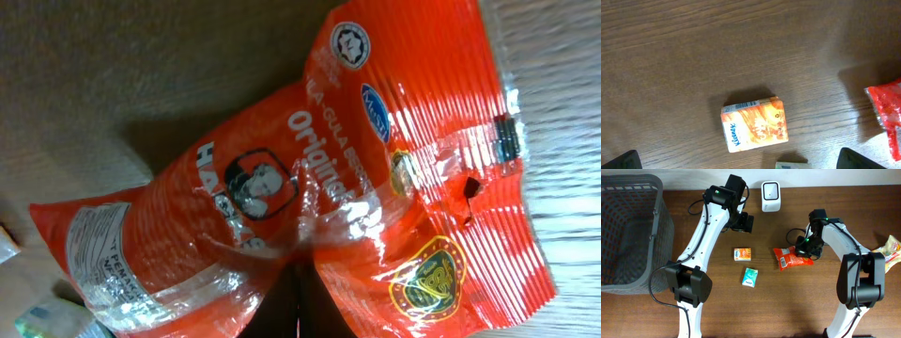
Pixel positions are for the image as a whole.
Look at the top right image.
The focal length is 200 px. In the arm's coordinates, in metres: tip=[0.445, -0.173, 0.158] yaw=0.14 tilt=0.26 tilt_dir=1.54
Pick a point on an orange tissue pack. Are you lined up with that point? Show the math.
Orange tissue pack: pixel (754, 124)
Spot straight below the gripper: (734, 90)
Error right in the image ≈ 0.024 m
Error up in the image ≈ -0.036 m
Image right, in the arm's axes = (cos(yaw), sin(yaw)) = (cos(0.14), sin(0.14)) = (0.990, 0.140)
Image up, in the arm's axes = (-sin(yaw), cos(yaw)) = (-0.140, 0.990)
Move = error right * image right + error up * image up = 0.024 * (0.990, 0.140) + (-0.036) * (-0.140, 0.990) = (0.029, -0.032) m
Target = tip + move = (0.445, -0.173) + (0.029, -0.032) = (0.474, -0.205) m
Length of the move = sqrt(0.029^2 + (-0.032)^2) = 0.043 m
Lined up (within 0.02 m)? 0.043 >= 0.02, so no
